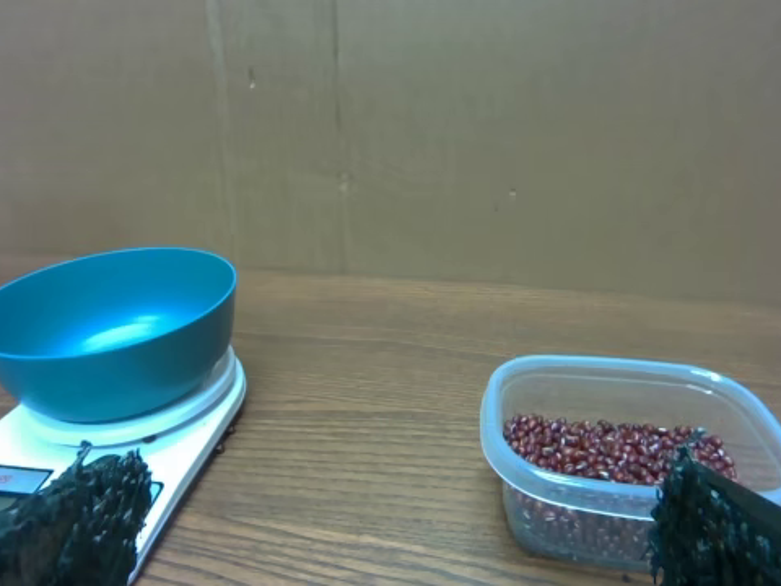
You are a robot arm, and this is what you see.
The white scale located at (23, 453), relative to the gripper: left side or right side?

Left for the white scale located at (23, 453).

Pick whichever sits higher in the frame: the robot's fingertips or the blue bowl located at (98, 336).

In the frame, the blue bowl located at (98, 336) appears higher than the robot's fingertips.

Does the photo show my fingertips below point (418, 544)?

No.

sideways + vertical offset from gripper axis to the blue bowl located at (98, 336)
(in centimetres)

In the gripper frame, pointing the fingers straight at the blue bowl located at (98, 336) calls for a shift of 24.8 centimetres to the left and 13.5 centimetres down.

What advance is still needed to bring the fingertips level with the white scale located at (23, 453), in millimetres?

Around 187 millimetres to go.

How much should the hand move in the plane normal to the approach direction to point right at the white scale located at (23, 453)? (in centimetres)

You'd move 24.6 centimetres to the left and 16.2 centimetres down.

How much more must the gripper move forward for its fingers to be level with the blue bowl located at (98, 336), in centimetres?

Around 29.2 centimetres to go.

